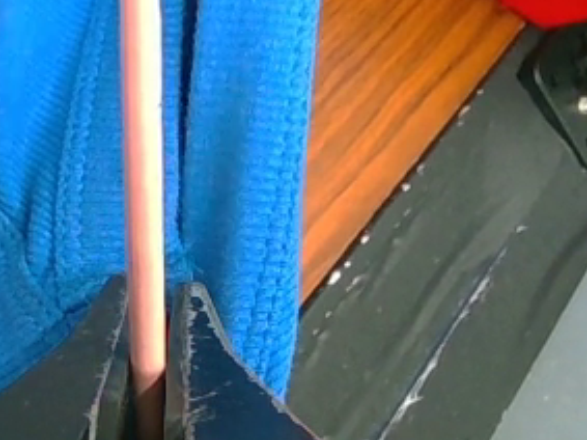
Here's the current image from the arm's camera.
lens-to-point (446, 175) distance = 378 millimeters
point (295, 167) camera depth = 145 millimeters
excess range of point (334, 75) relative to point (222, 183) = 197 millimeters
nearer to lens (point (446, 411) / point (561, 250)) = point (446, 411)
